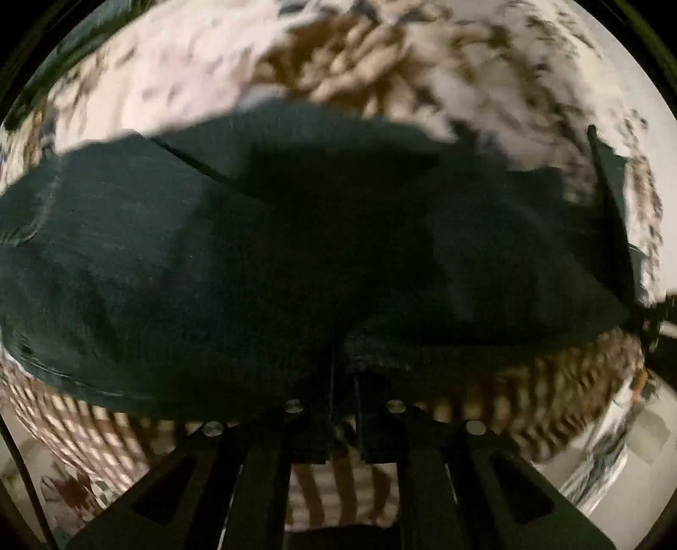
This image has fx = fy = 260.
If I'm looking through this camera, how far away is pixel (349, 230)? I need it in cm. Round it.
13 cm

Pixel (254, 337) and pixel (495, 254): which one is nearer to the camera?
pixel (254, 337)

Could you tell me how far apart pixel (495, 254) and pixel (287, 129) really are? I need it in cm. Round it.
15 cm

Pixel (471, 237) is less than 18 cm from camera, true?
yes

